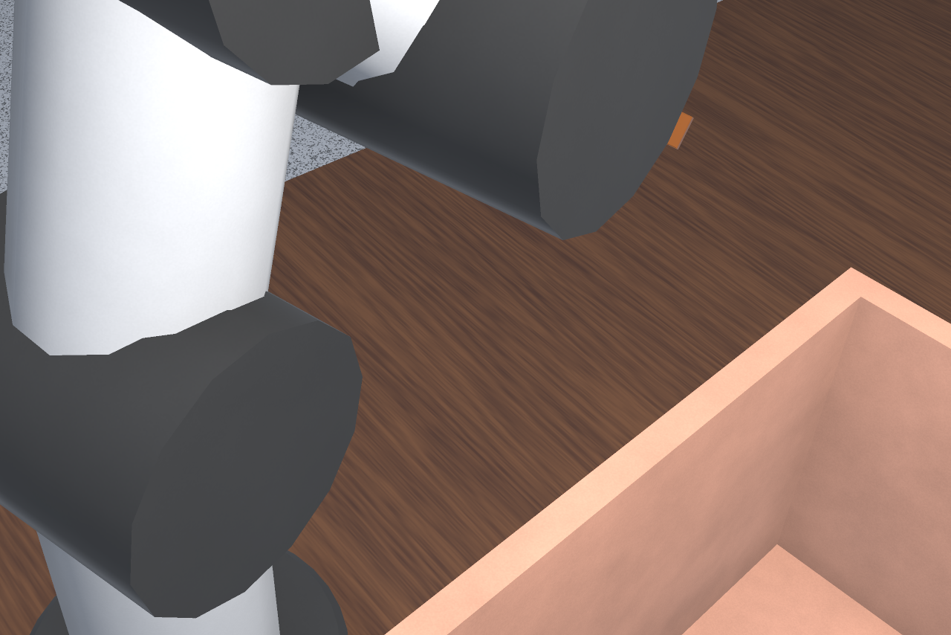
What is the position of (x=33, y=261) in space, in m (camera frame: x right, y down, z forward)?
(-0.129, -0.016, 0.363)

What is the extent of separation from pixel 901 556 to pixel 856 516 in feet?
0.09

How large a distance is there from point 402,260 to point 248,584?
0.38 meters

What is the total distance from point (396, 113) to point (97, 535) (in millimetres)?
152

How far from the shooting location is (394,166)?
33.65 inches

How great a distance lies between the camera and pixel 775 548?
0.63 metres

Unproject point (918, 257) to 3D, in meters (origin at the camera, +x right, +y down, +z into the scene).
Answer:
(0.286, -0.039, 0.807)

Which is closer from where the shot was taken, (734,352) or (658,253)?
(734,352)

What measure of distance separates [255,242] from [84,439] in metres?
0.08

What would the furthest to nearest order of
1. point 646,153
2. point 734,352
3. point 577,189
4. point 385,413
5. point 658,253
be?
point 658,253 > point 734,352 > point 385,413 > point 646,153 > point 577,189

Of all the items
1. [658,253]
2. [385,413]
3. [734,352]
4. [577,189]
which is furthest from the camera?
[658,253]

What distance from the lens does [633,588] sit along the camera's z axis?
0.50 meters

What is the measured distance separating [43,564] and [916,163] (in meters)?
0.63

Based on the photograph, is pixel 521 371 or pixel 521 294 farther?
pixel 521 294

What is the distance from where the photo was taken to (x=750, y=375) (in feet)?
1.57

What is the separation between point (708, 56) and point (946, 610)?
536 millimetres

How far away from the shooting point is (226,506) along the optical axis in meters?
0.39

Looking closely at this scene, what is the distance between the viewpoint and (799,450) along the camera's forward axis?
0.57 meters

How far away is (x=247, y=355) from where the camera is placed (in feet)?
1.20

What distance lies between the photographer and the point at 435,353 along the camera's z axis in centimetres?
72.3

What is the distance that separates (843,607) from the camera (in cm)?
60.2

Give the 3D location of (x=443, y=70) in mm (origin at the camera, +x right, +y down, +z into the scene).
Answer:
(-9, -70, 352)

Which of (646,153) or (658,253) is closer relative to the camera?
(646,153)
